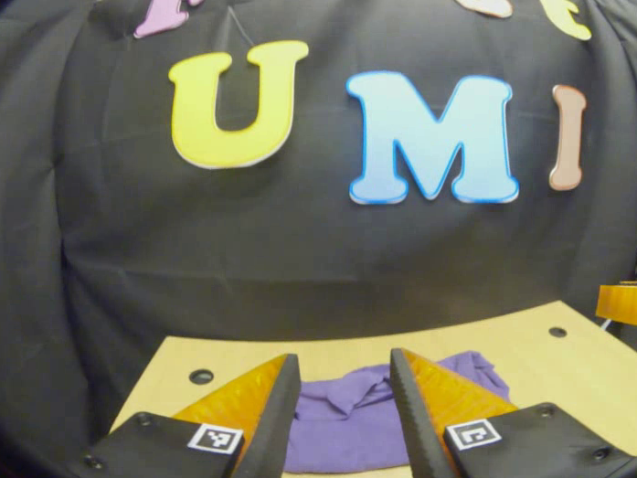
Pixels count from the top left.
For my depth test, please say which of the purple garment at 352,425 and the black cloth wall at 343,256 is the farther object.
The black cloth wall.

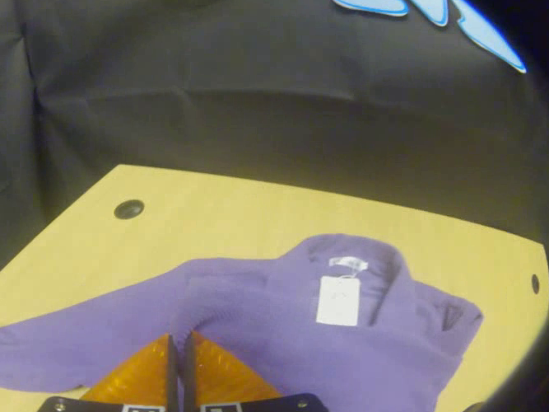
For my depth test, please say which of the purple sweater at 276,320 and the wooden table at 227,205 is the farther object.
The wooden table.

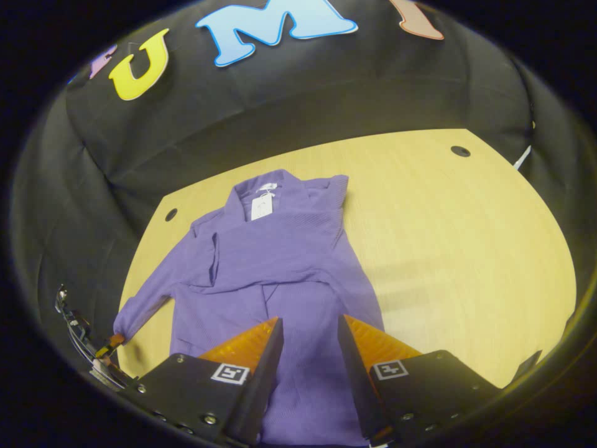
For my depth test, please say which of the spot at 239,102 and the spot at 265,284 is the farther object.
The spot at 239,102.

